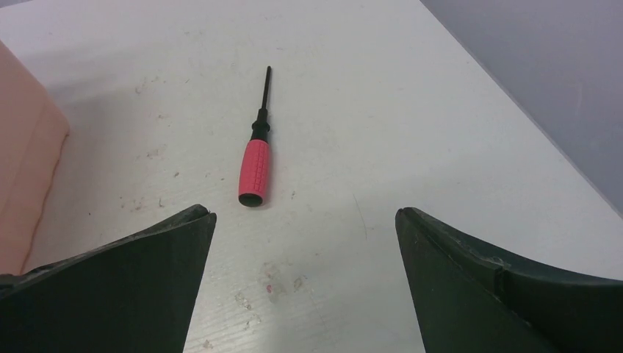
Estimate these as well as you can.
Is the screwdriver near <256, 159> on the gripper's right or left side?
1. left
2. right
1

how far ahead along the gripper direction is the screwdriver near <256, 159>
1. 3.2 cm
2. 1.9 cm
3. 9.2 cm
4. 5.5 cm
3

